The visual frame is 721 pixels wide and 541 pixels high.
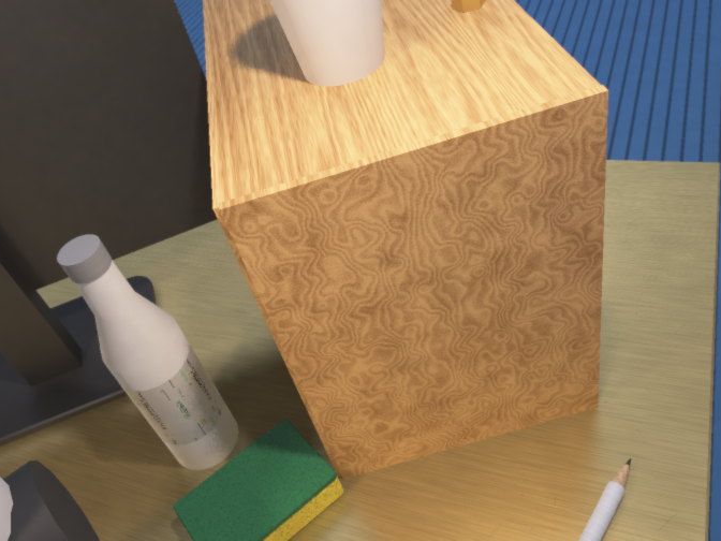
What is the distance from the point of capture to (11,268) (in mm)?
598

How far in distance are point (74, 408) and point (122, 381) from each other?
0.612 ft

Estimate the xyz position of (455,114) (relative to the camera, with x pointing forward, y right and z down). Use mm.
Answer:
(365, 50, -83)

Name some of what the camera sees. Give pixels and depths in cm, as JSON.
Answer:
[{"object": "monitor", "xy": [12, 181], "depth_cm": 56.6}, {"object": "bottle", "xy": [151, 360], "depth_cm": 47.9}, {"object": "sponge", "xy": [262, 492], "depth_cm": 51.1}]

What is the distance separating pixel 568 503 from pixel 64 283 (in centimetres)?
61.3

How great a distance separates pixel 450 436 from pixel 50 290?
0.530 m

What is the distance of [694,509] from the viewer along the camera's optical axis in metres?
0.468

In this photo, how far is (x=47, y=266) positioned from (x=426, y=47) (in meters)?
0.414

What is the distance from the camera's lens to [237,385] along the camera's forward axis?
2.067 feet

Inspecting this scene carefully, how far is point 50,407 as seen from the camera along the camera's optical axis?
64.8cm

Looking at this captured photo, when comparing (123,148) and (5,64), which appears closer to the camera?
(5,64)

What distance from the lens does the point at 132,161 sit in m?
0.590

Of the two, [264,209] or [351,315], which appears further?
[351,315]

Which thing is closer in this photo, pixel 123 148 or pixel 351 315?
pixel 351 315

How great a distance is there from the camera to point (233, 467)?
532 millimetres

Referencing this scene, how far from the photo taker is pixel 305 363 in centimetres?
44.0

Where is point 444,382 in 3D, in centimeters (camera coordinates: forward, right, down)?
(48.1, 5.9, 7.9)

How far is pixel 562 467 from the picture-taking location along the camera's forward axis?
1.667 ft
